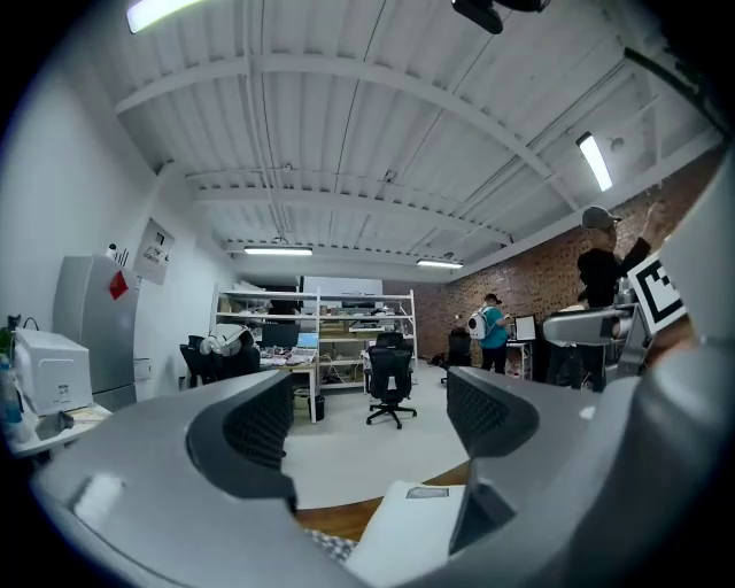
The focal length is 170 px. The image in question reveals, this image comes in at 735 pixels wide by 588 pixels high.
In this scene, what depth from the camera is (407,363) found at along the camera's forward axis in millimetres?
1593
